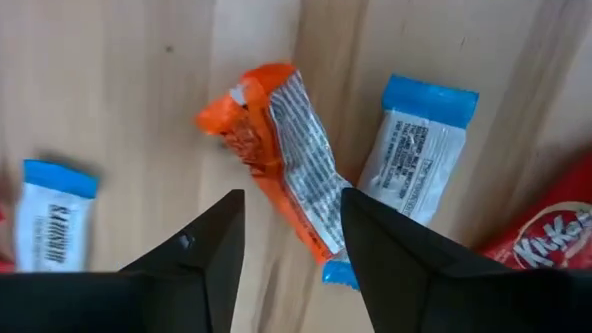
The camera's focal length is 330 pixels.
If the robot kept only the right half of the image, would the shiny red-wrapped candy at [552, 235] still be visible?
Yes
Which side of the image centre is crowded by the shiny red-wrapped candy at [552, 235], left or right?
Right
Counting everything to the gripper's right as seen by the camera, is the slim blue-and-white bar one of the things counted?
Yes
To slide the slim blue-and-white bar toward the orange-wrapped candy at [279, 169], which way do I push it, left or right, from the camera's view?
Left
